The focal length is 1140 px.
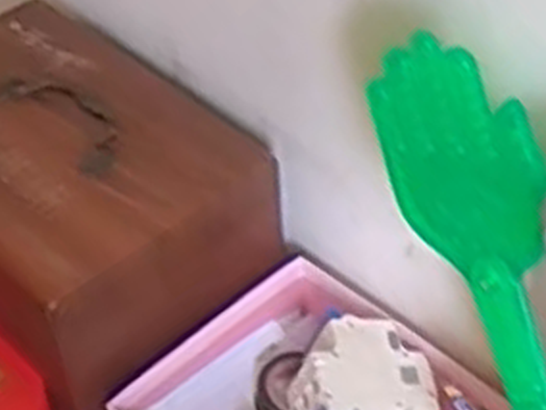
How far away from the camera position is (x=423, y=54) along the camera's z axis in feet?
1.600

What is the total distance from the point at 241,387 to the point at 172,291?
0.114 metres

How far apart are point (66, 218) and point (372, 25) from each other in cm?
22.1

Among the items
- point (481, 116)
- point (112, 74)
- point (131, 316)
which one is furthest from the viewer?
point (112, 74)

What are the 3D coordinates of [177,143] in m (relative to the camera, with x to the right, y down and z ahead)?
(-0.059, -0.038, 0.709)

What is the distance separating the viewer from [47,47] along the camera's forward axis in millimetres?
793

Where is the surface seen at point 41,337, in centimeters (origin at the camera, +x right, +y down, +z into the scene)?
(-15.5, 8.9, 77.5)

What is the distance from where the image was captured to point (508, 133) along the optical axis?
480 mm

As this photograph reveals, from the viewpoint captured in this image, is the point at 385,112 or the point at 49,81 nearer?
the point at 385,112

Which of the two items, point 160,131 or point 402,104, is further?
point 160,131

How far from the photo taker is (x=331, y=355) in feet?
2.267

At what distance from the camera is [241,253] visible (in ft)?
2.396

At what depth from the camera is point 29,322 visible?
770 millimetres

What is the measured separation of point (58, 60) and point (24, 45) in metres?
0.035

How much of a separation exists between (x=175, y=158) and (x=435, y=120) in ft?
0.795

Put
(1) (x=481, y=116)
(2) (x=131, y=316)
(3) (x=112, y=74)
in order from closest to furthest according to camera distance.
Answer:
(1) (x=481, y=116)
(2) (x=131, y=316)
(3) (x=112, y=74)

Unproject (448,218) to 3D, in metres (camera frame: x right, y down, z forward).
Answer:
(0.083, 0.006, 0.532)

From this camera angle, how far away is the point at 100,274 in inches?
25.46

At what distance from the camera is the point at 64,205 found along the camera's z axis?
695 mm

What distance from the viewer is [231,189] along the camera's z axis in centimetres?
70.0

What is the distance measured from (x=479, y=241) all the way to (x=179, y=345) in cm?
25.9

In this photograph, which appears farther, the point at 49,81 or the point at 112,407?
the point at 49,81

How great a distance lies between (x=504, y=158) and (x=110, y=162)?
0.298 metres
